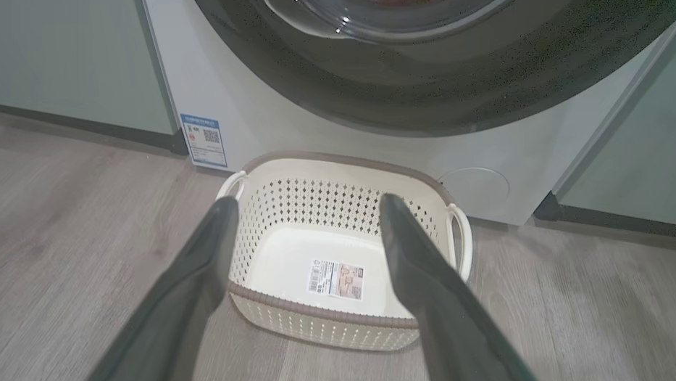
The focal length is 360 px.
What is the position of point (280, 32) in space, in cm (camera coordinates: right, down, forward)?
(-7.0, -19.2, 42.6)

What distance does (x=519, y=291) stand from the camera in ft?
1.95

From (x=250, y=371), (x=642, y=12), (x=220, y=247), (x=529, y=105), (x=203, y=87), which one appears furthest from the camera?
(x=203, y=87)

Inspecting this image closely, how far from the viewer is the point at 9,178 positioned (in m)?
0.68

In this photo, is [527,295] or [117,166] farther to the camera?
[117,166]

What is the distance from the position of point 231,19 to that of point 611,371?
2.325 ft

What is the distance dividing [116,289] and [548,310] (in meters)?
0.68

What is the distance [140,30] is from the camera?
0.50m

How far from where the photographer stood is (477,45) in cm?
40.0

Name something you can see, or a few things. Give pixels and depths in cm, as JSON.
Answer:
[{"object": "label sticker", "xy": [337, 279], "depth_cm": 57.4}, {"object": "small cream perforated plastic basket", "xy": [320, 318], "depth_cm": 39.5}]

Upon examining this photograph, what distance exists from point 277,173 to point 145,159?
1.211ft

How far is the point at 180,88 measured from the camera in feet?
1.82

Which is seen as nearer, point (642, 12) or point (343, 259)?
point (642, 12)

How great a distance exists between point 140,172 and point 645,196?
2.977ft

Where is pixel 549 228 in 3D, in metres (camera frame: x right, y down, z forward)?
(0.407, 0.073, 0.695)

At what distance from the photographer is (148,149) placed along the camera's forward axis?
29.74 inches

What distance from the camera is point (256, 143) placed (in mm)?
610

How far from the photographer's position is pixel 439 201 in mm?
512
